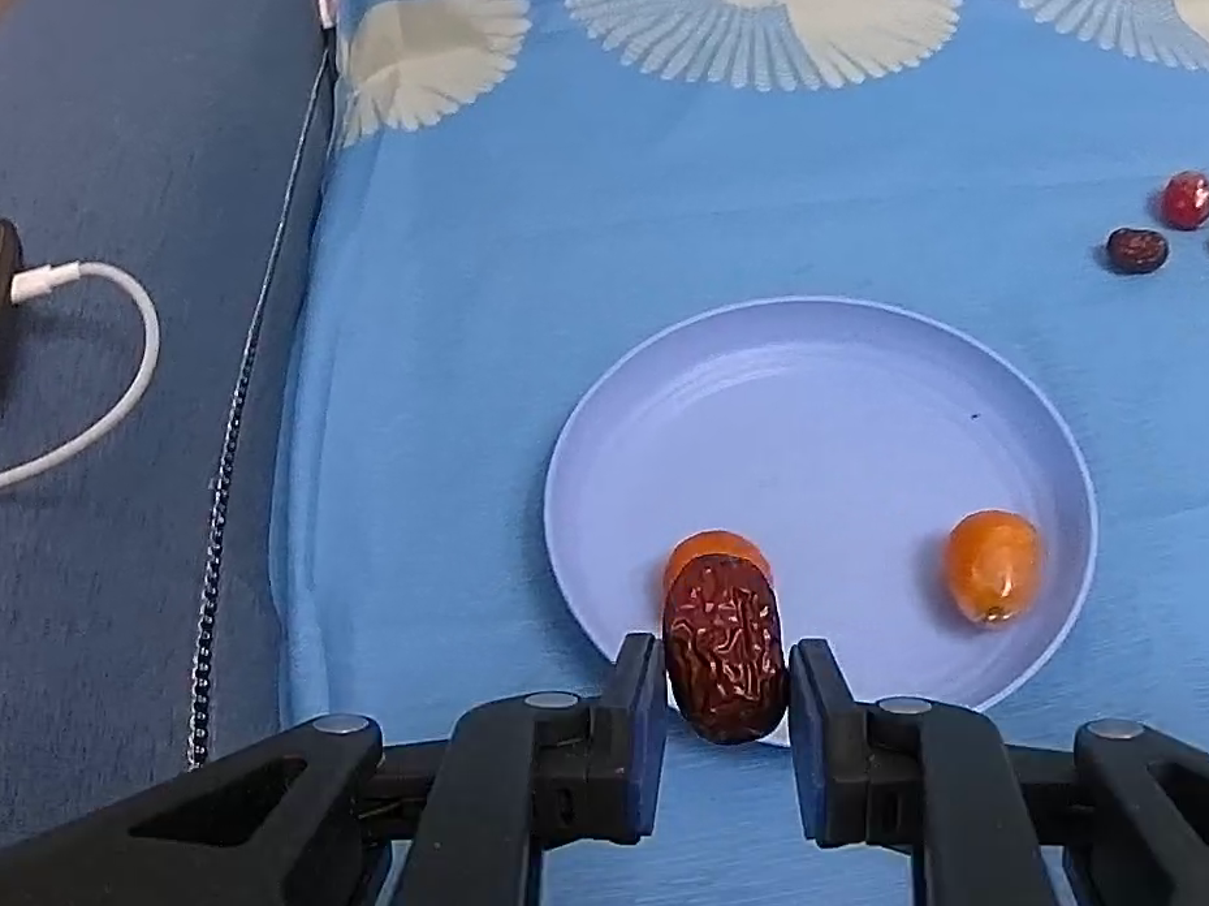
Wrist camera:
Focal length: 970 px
Question: Would you mind estimating how wide the wrapped fruit is, in millimetres? Answer in a sentence.
Answer: I'd say 37 mm.

Question: What is the distance between the wrinkled red date at (721, 646) and the wrapped fruit at (992, 568), measured point to point, in millimetres? Answer in a sentence.
Answer: My estimate is 190 mm.

Question: Which is at less depth: the wrapped fruit or the wrinkled red date? Answer in a sentence.
Answer: The wrinkled red date is closer.

Question: Tell me the distance between the camera and the light blue plate. Use millimetres. Tell me briefly.
Answer: 395 mm, roughly.

